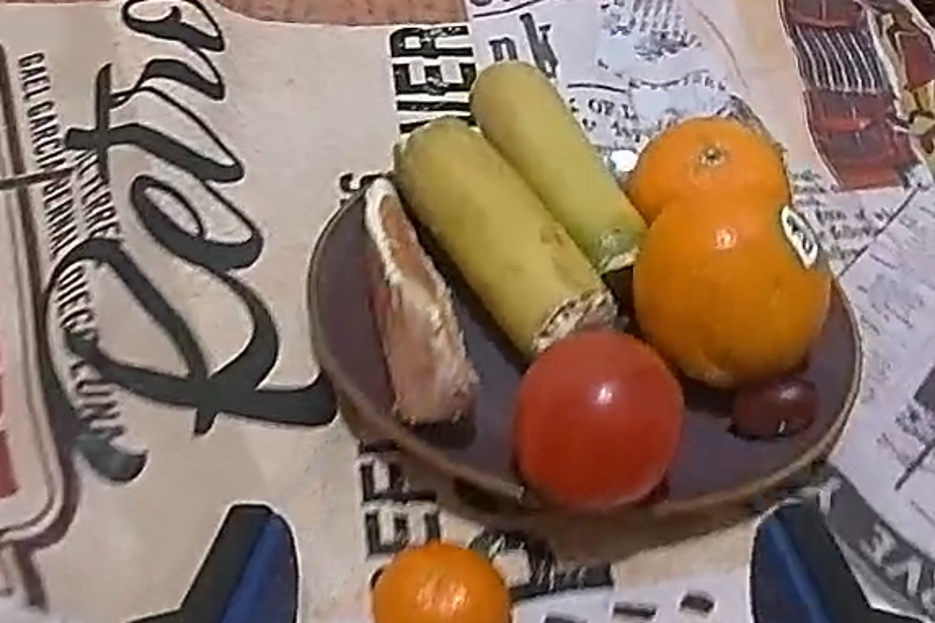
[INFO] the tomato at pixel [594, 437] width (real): 45 millimetres.
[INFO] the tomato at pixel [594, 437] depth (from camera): 257 millimetres.
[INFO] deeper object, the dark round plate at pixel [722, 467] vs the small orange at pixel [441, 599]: The dark round plate.
